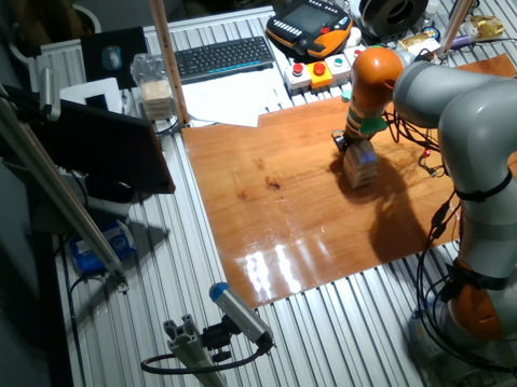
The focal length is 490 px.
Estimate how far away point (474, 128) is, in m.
0.819
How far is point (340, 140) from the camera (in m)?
1.440
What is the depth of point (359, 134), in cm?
138.5
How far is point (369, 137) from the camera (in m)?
1.482
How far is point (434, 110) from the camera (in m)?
0.983
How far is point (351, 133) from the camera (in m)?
1.397
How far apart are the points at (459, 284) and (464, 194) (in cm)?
18.6
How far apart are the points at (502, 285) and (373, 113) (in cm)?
54.9
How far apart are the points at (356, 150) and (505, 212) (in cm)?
69.9
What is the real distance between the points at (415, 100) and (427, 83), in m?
0.042
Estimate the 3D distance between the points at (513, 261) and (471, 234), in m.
0.091
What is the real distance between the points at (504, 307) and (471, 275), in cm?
8.8
